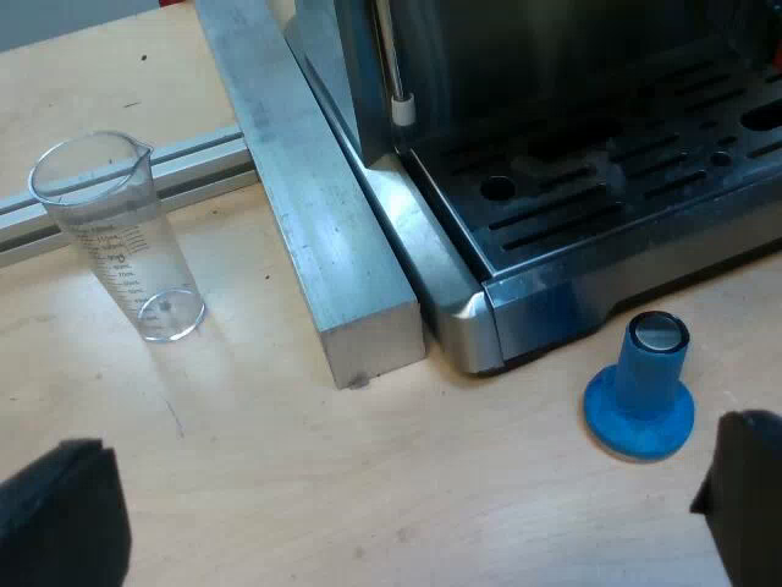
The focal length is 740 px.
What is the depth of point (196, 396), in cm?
40.6
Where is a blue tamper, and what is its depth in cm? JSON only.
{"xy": [642, 391], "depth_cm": 32.6}
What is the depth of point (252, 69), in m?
0.507
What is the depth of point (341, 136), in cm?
44.7
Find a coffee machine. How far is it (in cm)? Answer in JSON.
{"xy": [587, 208], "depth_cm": 38.1}
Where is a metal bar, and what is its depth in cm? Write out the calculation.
Pixel: (312, 208)
Endpoints: (266, 196), (348, 165)
Size in pixels = √((348 − 266)² + (196 − 165)²) = 88 px
Physical size ≈ 5.1 cm
Depth = focal length × physical size / size in pixels = 740 × 5.1 / 88 = 42.9 cm
